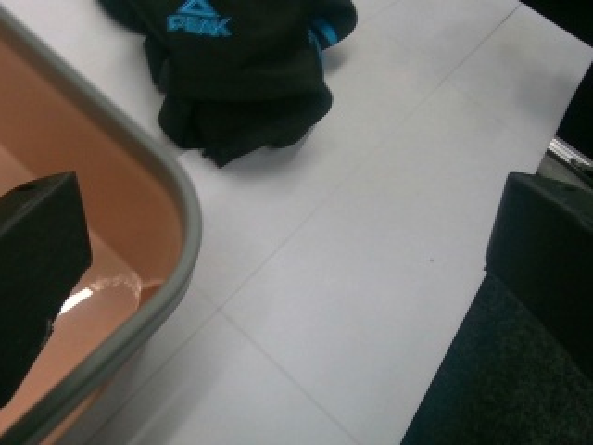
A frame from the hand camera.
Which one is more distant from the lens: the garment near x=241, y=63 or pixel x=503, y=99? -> Pixel x=503, y=99
